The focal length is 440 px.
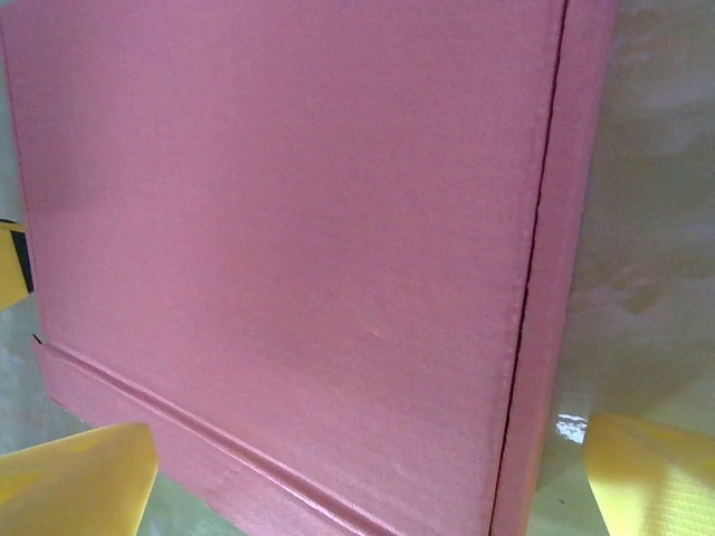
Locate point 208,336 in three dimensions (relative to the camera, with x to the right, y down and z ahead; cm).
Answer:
(-4.8, 2.2, 13.8)

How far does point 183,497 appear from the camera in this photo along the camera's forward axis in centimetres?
20.3

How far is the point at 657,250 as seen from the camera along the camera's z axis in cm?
8.7

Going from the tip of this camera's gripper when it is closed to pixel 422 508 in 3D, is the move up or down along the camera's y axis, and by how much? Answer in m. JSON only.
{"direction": "down", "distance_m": 0.021}

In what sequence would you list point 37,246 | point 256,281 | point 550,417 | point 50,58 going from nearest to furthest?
point 550,417 → point 256,281 → point 50,58 → point 37,246

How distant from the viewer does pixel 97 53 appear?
14.4 cm

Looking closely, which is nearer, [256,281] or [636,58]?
[636,58]

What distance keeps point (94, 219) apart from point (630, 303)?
17.1 centimetres

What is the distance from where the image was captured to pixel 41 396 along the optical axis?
276 millimetres

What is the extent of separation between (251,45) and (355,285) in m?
0.07

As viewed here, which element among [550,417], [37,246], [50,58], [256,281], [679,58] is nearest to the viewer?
[679,58]

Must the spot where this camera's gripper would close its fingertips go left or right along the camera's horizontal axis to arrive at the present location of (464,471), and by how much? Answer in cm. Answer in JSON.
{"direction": "right", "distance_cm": 2.1}

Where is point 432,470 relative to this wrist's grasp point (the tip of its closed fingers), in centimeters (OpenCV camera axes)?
(1.5, 1.0, 0.7)

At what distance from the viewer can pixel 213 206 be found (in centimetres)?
12.7

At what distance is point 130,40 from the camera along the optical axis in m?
0.14

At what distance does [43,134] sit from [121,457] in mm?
145

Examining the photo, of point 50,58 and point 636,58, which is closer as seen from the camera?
point 636,58

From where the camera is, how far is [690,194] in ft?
0.27

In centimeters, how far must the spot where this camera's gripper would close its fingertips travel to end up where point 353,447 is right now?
2.1

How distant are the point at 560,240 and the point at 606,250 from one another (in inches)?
0.53

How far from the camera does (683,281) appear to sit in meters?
0.09

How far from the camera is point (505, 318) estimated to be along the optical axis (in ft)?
0.30

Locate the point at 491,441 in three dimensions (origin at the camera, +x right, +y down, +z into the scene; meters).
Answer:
(0.028, 0.037, 0.093)

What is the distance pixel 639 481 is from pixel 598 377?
0.082 feet

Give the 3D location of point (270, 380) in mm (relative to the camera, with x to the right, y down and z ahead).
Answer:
(-26, 32, 126)

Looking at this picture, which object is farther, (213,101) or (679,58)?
(213,101)

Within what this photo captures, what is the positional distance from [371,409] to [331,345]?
0.063ft
